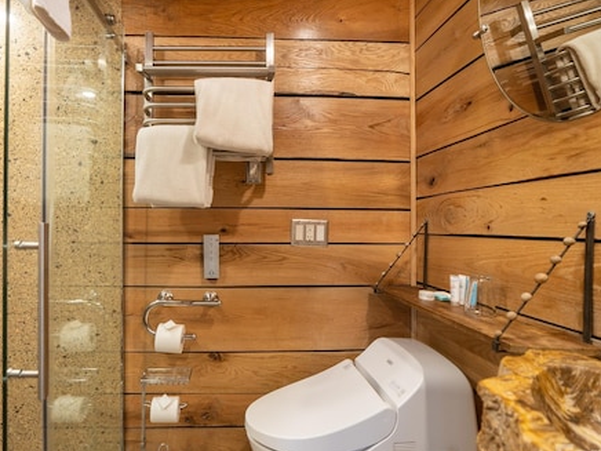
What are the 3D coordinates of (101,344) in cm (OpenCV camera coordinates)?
(-72, 42, 115)

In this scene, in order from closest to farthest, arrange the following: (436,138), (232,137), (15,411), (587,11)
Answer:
(15,411)
(587,11)
(232,137)
(436,138)

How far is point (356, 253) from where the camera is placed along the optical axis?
1.55 m

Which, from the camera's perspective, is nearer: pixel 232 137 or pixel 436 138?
pixel 232 137

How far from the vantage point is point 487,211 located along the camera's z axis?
1214mm

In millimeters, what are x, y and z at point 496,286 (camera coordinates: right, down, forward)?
(593, 189, 1164)

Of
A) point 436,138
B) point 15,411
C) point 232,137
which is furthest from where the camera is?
point 436,138

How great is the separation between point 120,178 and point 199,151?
38cm

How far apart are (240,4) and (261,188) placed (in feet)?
2.56

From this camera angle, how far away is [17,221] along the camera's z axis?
709 mm

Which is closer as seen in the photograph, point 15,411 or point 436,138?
point 15,411

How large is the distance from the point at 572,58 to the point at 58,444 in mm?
1604

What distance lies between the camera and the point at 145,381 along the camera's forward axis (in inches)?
50.2

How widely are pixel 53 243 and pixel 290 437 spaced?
0.86 metres

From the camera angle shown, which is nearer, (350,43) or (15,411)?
(15,411)

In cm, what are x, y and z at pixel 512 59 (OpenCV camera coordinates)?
(59, -47, 109)

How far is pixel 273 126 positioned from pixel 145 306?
94cm

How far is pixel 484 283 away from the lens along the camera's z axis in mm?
1201

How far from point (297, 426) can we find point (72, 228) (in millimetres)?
896

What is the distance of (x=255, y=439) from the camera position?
1.08 metres

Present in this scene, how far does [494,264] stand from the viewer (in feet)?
3.87

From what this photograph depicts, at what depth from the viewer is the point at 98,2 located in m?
1.16

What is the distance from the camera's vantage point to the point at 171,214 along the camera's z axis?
4.64 feet
